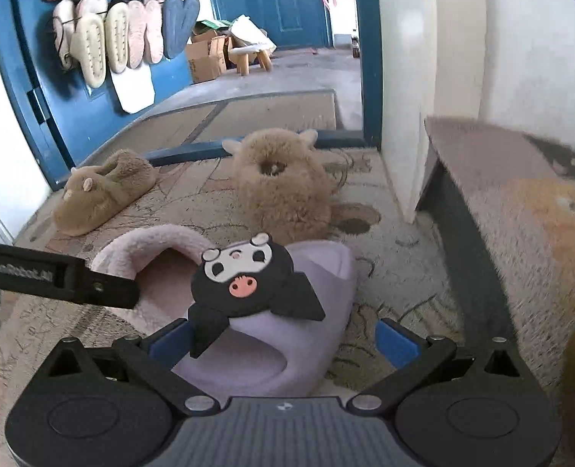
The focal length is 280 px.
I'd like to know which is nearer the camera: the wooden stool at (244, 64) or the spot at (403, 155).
The spot at (403, 155)
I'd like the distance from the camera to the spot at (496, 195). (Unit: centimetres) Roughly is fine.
Roughly 16 cm
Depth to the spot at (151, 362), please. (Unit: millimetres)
Roughly 69 mm
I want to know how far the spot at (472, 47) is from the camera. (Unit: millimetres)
Roughly 183 mm
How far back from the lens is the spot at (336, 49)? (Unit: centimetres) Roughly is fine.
Roughly 218 cm
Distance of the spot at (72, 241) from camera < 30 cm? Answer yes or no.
No
